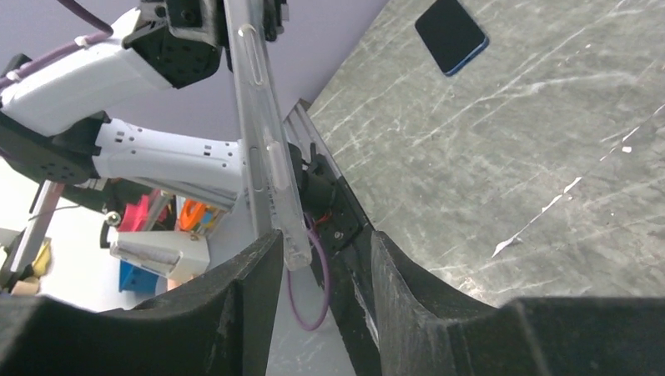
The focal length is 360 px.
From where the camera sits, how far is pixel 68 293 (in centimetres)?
245.9

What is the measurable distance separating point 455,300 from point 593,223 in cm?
31.5

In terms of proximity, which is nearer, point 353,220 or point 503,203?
point 503,203

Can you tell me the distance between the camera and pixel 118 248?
77.4 cm

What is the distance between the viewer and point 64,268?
254.5 centimetres

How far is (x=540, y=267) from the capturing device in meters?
0.33

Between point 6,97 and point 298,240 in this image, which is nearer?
point 298,240

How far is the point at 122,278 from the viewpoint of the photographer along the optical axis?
2.54m

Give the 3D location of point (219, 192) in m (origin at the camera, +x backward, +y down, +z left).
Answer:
(-0.823, 0.009, 0.254)

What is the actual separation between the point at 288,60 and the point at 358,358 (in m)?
0.57

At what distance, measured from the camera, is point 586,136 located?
34.2 centimetres

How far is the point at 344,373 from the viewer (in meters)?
0.46

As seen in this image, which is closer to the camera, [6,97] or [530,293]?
[530,293]

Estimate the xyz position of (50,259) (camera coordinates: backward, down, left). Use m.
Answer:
(-2.540, 0.502, 1.973)

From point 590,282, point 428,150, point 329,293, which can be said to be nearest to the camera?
point 590,282

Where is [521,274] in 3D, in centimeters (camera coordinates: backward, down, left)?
(-34.4, 8.4, -18.3)

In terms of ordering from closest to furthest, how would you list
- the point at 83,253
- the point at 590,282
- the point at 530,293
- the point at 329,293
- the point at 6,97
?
the point at 590,282
the point at 530,293
the point at 6,97
the point at 329,293
the point at 83,253

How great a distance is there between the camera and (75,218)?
2.80m

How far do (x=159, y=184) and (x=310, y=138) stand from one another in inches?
13.01

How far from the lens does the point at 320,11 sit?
693 millimetres

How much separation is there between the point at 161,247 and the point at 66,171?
0.42m

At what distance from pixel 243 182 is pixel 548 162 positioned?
0.37m

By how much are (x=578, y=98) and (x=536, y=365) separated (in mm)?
418
